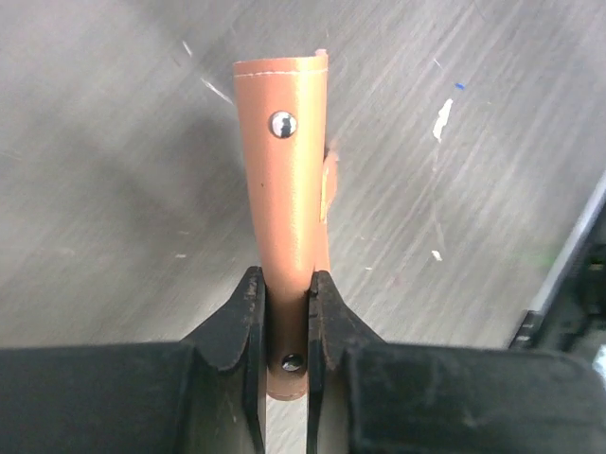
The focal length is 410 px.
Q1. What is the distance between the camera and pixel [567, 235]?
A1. 32.2 cm

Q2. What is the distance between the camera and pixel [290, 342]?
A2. 12.5 cm

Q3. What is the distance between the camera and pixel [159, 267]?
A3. 19.9 cm

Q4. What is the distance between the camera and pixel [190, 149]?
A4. 20.3 cm

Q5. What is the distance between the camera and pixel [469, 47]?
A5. 27.6 cm

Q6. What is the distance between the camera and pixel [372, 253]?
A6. 24.9 cm

